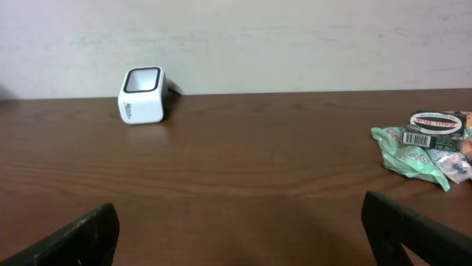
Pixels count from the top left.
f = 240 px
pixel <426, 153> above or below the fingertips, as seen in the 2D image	above
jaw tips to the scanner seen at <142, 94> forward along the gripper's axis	37.6 centimeters
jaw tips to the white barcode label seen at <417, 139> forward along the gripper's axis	22.8 centimeters
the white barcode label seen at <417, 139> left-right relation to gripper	right
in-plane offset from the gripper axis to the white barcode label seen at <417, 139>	right by 25.6 centimeters and down by 7.6 centimeters
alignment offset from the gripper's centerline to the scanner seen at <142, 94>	left by 17.9 centimeters and down by 5.4 centimeters
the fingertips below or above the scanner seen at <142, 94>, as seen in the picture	below
